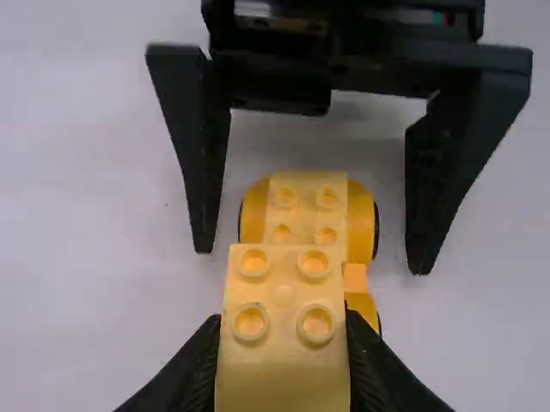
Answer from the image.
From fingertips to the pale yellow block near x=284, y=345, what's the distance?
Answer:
approx. 1.3 cm
